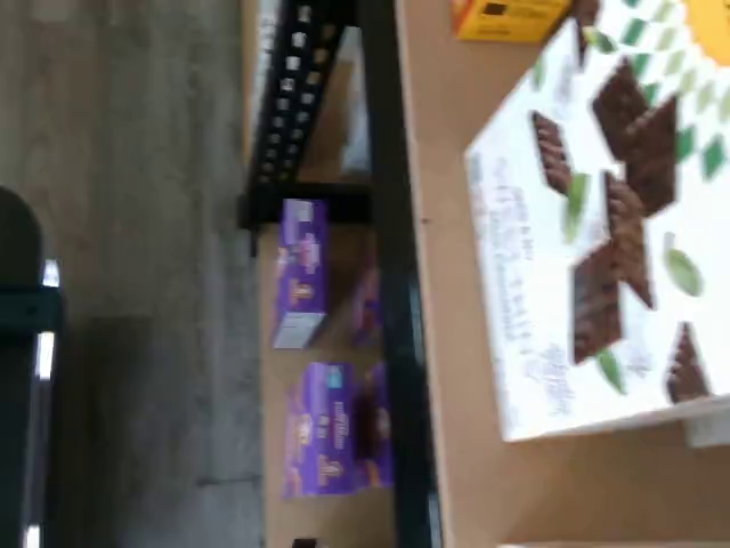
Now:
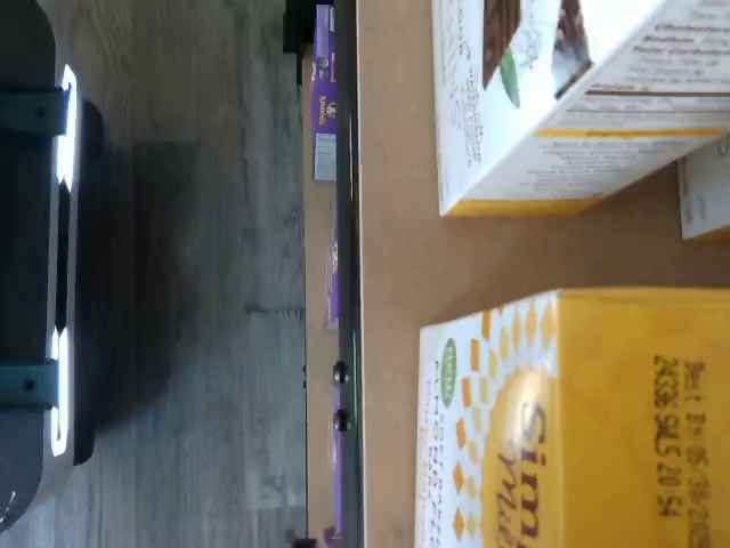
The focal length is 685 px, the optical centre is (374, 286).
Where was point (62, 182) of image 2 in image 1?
[43, 378]
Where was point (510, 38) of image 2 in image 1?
[610, 343]
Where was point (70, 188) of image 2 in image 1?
[48, 383]
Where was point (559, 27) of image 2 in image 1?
[675, 360]
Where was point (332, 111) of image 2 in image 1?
[303, 292]
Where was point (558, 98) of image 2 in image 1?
[674, 403]
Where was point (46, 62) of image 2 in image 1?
[30, 259]
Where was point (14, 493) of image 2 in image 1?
out of view
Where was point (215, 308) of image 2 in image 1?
[167, 484]
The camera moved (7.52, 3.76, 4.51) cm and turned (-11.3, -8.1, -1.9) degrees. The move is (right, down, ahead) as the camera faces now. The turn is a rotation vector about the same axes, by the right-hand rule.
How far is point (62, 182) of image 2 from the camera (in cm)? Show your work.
In image 1: (43, 378)
Lens distortion: small
Corrected for the turn = (43, 378) rotated by (11.3, 8.1, 1.9) degrees = (157, 232)
Disparity in x = 157 - 62 = 95 px
Pixels from centre = 157 - 374 = -217 px
Depth = (focal length * move right - pixels from centre * move ahead) / disparity = (685 * 7.52 - (-217) * 4.51) / 95 = (5151.2 - (-978.67)) / 95 = 6129.87 / 95 = 64.5 cm
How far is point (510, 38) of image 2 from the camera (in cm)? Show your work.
In image 1: (610, 343)
Lens distortion: small
Corrected for the turn = (610, 343) rotated by (11.3, 8.1, 1.9) degrees = (726, 217)
Disparity in x = 726 - 510 = 216 px
Pixels from centre = 726 - 374 = 352 px
Depth = (focal length * move right - pixels from centre * move ahead) / disparity = (685 * 7.52 - 352 * 4.51) / 216 = (5151.2 - 1587.52) / 216 = 3563.68 / 216 = 16.5 cm
